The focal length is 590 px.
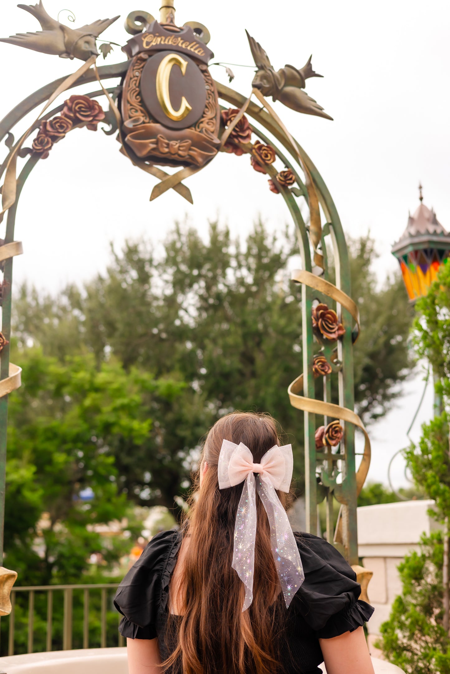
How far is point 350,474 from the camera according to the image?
234 centimetres

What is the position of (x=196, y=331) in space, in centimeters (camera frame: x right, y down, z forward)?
(-51, -10, 1046)

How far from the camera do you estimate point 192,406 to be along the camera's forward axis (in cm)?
972

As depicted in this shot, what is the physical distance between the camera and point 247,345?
10.5m

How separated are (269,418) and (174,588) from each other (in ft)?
1.40

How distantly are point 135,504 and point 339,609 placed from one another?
9352 millimetres

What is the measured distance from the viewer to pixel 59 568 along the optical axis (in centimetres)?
660

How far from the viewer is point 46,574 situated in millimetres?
6562

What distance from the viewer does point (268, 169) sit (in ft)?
8.08

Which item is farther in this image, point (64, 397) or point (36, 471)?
point (64, 397)

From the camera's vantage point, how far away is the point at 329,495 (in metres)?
2.33

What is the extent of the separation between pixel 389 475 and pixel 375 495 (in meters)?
4.91

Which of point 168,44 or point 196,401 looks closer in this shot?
point 168,44

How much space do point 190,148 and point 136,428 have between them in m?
4.81

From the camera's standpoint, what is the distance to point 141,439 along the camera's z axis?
273 inches

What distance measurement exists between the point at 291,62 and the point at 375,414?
9.20 meters

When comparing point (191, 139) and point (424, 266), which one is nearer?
point (191, 139)

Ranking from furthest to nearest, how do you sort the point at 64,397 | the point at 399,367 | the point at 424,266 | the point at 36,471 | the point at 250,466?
the point at 399,367
the point at 64,397
the point at 36,471
the point at 424,266
the point at 250,466

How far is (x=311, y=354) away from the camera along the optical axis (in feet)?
7.70

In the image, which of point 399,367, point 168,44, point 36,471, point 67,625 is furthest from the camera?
point 399,367

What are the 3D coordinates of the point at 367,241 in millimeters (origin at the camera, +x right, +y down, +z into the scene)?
(2711, -1819, 11211)

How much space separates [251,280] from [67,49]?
8780mm

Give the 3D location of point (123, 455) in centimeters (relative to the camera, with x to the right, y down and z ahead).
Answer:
(-165, 192, 958)
